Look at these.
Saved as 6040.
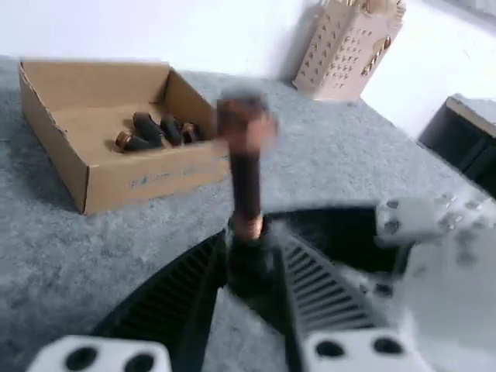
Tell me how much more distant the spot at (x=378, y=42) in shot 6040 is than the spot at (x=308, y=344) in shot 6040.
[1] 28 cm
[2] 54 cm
[2]

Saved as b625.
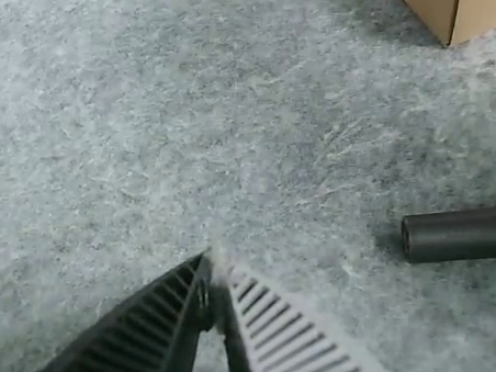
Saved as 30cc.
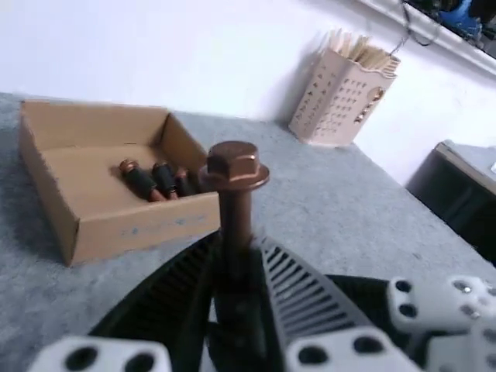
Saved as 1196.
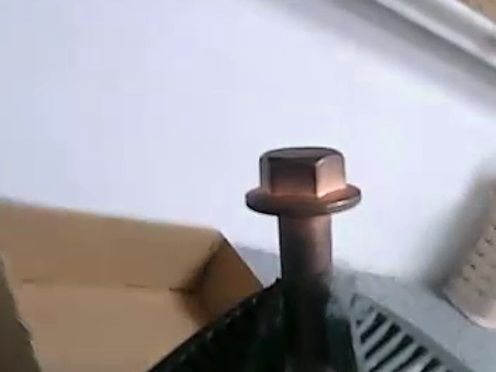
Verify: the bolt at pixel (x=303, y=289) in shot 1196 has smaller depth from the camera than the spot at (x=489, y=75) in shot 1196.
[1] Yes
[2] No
[1]

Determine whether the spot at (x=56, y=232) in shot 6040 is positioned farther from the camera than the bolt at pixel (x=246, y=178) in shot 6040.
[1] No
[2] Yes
[2]

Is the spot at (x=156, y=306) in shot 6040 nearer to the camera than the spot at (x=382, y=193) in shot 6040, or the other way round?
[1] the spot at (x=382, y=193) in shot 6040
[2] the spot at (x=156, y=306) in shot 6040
[2]

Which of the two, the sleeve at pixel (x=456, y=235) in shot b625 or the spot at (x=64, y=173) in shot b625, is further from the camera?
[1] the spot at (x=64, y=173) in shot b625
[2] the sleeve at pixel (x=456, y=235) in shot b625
[1]

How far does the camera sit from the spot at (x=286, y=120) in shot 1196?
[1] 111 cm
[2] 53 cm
[2]

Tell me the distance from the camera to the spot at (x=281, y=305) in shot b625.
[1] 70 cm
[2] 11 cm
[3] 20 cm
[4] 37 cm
[2]

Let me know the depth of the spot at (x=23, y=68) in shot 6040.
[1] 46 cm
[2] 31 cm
[2]

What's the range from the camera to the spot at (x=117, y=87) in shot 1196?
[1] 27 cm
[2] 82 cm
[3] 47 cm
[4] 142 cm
[3]

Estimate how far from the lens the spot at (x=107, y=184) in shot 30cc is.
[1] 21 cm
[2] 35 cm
[2]

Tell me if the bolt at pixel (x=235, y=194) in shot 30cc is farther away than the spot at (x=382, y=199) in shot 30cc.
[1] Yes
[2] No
[2]

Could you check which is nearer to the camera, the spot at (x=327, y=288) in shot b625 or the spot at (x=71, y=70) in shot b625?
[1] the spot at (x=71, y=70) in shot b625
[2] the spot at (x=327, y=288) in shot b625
[2]

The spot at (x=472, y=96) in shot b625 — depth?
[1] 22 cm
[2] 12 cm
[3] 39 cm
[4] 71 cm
[1]

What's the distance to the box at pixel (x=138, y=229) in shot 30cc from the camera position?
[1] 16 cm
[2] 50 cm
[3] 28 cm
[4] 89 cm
[3]

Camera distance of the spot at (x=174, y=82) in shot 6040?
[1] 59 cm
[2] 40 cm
[2]

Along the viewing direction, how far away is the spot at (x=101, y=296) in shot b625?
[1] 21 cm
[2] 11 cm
[1]

